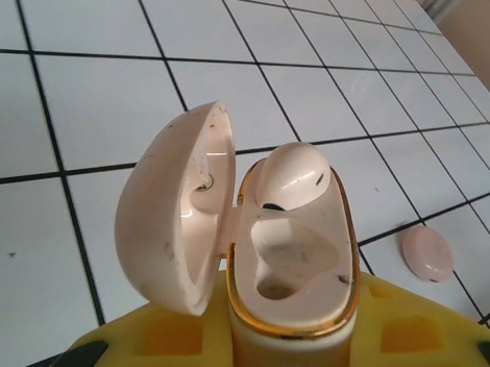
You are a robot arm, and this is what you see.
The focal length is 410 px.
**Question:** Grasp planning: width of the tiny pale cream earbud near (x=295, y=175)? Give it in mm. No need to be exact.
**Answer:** 15 mm

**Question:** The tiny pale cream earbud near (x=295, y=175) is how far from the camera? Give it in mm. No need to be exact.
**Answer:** 86 mm

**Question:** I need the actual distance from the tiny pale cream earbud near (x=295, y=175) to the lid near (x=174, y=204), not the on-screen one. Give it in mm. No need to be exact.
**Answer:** 31 mm

